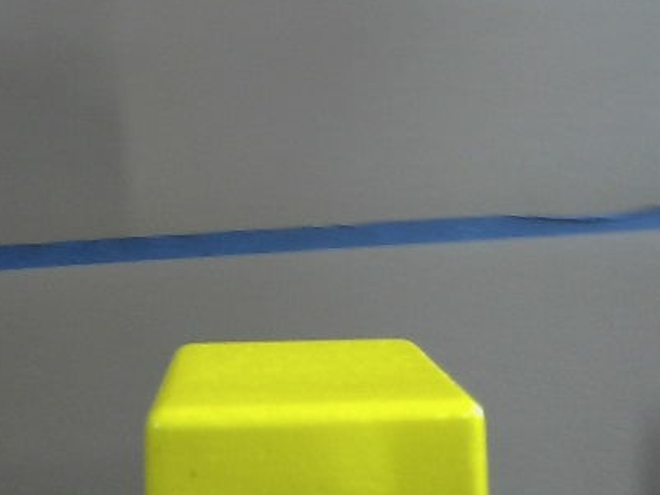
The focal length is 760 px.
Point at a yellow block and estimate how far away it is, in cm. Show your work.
Position in the image: (342, 441)
Edge pixels: (147, 433), (484, 433)
Apparent size = 484 - 147 = 337 px
True size ~ 5.3 cm
Depth = focal length * true size / apparent size = 760 * 5.3 / 337 = 12.0 cm
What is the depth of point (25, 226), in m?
0.294
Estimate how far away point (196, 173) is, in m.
0.297
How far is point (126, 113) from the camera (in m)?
0.298
